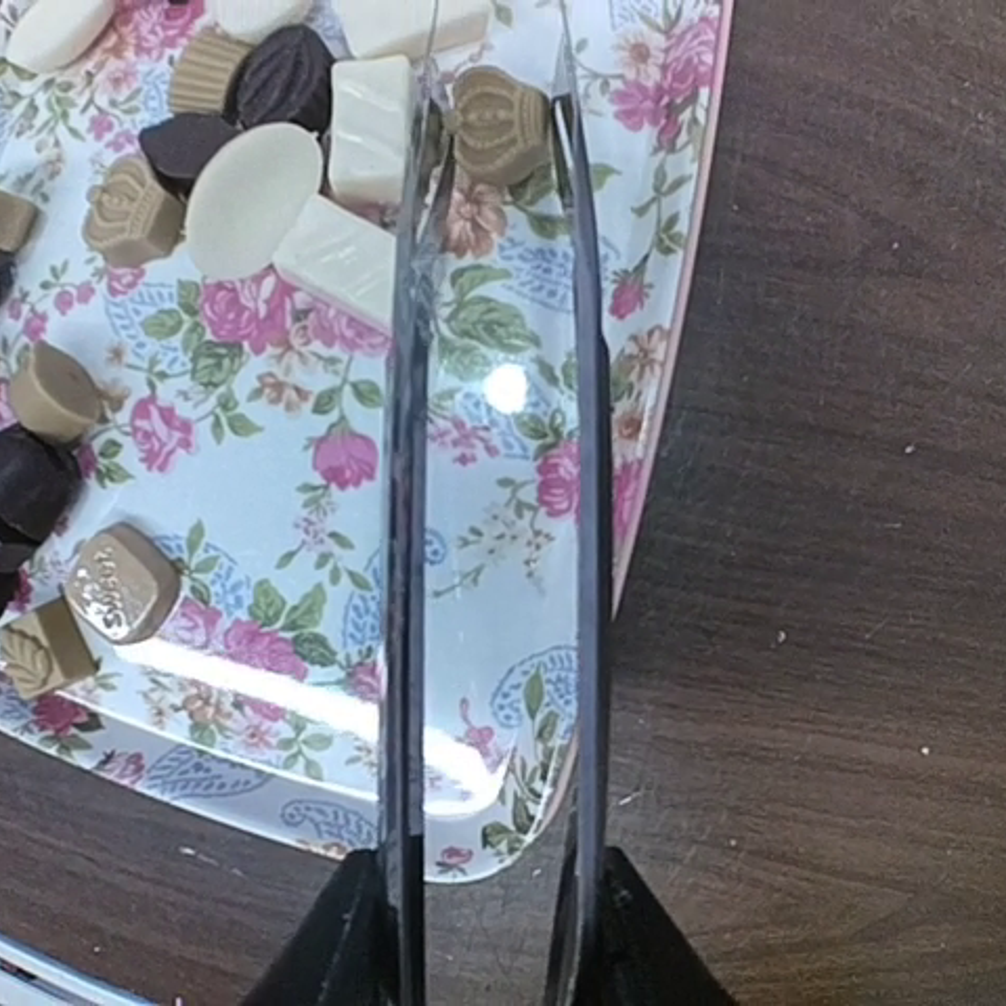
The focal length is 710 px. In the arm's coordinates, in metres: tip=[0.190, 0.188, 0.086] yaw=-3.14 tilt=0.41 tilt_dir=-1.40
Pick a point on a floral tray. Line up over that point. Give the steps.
Floral tray: pixel (237, 441)
Spot straight below the gripper: (505, 720)
Error right in the image ≈ -0.063 m
Error up in the image ≈ 0.069 m
Image right, in the arm's axes = (cos(yaw), sin(yaw)) = (cos(-3.14), sin(-3.14)) = (-1.000, -0.002)
Image up, in the arm's axes = (-sin(yaw), cos(yaw)) = (0.002, -1.000)
Move = error right × image right + error up × image up = -0.063 × (-1.000, -0.002) + 0.069 × (0.002, -1.000) = (0.063, -0.069) m
New position = tip + move = (0.190, 0.188) + (0.063, -0.069) = (0.253, 0.119) m
Distance to move = √(0.063² + (-0.069)²) = 0.093 m
Lined up to begin with (within 0.02 m)? 0.093 ≥ 0.02, so no
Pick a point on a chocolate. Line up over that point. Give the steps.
Chocolate: pixel (283, 84)
Spot straight below the gripper: (505, 720)
Error right in the image ≈ -0.049 m
Error up in the image ≈ 0.153 m
Image right, in the arm's axes = (cos(yaw), sin(yaw)) = (cos(-3.14), sin(-3.14)) = (-1.000, -0.002)
Image up, in the arm's axes = (-sin(yaw), cos(yaw)) = (0.002, -1.000)
Move = error right × image right + error up × image up = -0.049 × (-1.000, -0.002) + 0.153 × (0.002, -1.000) = (0.049, -0.153) m
New position = tip + move = (0.190, 0.188) + (0.049, -0.153) = (0.239, 0.035) m
Distance to move = √(0.049² + (-0.153)²) = 0.161 m
Lined up to begin with (within 0.02 m)? 0.161 ≥ 0.02, so no
